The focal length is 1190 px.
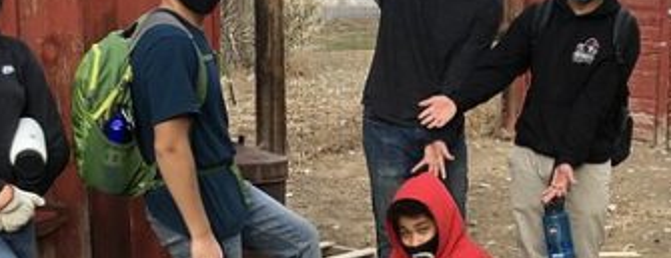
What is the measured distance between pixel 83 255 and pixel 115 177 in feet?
5.57

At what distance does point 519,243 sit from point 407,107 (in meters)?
0.78

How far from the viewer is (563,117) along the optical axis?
15.9 ft

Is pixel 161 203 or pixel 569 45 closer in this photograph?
pixel 161 203

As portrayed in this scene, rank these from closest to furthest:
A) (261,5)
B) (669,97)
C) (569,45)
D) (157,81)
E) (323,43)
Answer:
(157,81)
(569,45)
(261,5)
(669,97)
(323,43)

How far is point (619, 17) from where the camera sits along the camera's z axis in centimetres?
485

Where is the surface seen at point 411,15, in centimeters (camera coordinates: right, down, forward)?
(32, -47, 495)

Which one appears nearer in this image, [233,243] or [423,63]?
[233,243]

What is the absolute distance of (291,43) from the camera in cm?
2026

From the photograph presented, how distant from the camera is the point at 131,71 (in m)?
3.53

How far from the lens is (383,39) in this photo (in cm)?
503

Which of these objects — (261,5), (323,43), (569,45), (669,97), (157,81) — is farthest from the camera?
(323,43)

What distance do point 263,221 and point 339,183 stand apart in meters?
6.22

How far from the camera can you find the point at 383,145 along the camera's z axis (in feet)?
16.5

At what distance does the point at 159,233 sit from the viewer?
12.5ft

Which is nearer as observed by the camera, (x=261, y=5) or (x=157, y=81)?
(x=157, y=81)

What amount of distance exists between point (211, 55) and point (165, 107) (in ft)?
1.06

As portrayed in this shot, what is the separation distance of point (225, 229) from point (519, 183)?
168cm

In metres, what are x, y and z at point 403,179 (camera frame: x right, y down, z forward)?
(0.29, 0.21, 5.04)

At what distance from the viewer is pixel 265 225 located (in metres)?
4.03

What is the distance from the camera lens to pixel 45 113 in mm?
3712

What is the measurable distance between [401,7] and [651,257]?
10.8 ft

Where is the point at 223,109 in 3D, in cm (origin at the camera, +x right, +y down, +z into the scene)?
(-35, -6, 376)
